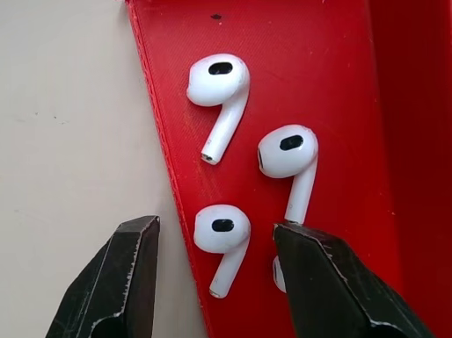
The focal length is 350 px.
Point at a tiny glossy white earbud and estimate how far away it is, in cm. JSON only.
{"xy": [287, 153], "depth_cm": 10.1}
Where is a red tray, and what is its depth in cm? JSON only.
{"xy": [361, 72], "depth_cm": 11.1}
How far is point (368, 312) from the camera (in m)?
0.061
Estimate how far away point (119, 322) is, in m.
0.061
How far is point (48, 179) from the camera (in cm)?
11.5
